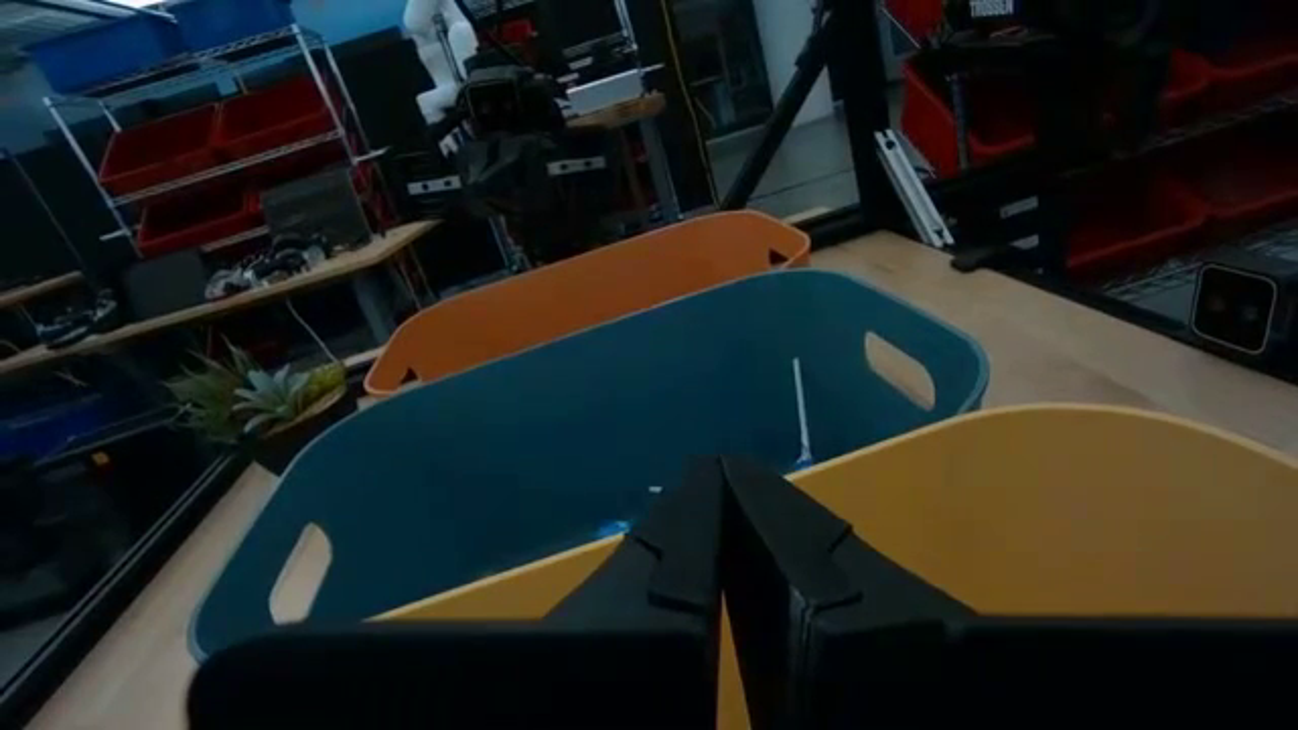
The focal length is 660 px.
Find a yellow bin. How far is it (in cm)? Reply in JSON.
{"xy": [1065, 509], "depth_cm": 18.5}
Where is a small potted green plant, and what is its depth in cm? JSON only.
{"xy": [250, 406], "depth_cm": 52.7}
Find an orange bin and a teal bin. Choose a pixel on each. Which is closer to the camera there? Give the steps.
Orange bin: pixel (714, 250), depth: about 54.0 cm
Teal bin: pixel (493, 467), depth: about 36.3 cm
Depths: 36.3 < 54.0
Closer to the camera: teal bin
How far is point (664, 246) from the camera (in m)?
0.532
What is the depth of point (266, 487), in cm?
59.2
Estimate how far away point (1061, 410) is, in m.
0.180
